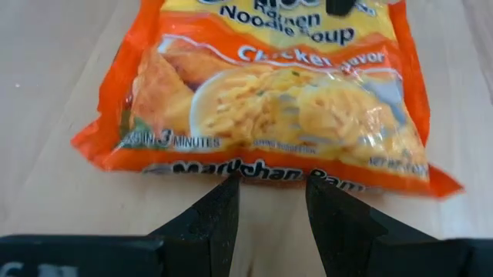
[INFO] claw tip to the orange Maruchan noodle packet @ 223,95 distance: 4.4 cm
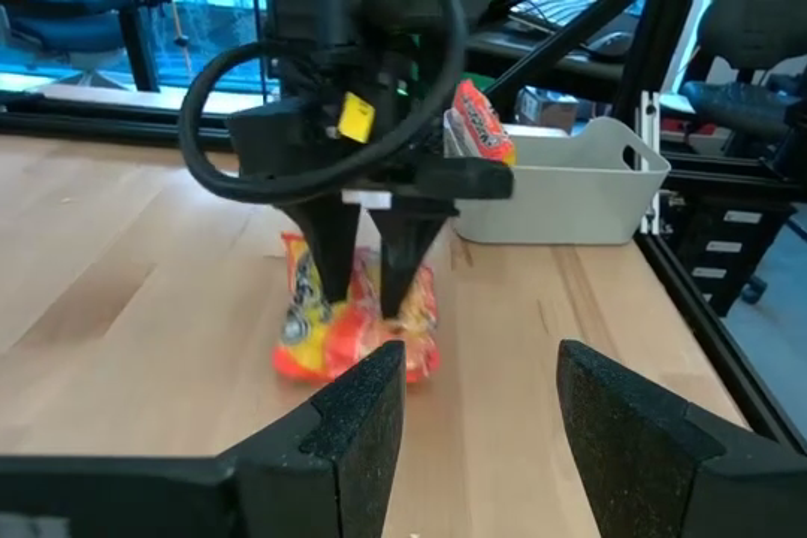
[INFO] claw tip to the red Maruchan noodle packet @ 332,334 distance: 19.4 cm
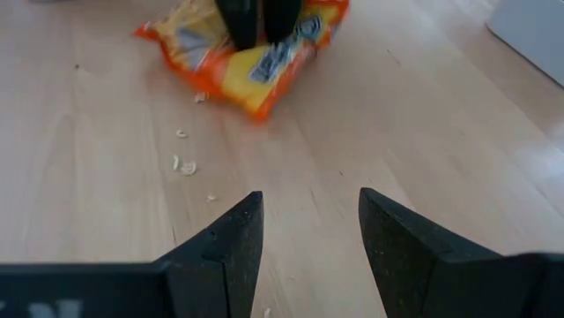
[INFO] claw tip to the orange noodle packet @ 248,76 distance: 11.5 cm
